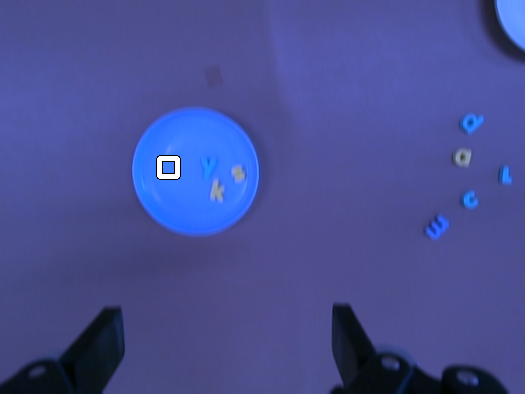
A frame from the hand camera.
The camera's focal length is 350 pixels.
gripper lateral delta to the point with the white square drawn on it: 0.124 metres to the left
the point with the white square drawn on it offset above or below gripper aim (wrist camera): 0.045 metres up
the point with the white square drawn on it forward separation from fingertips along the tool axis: 0.408 metres
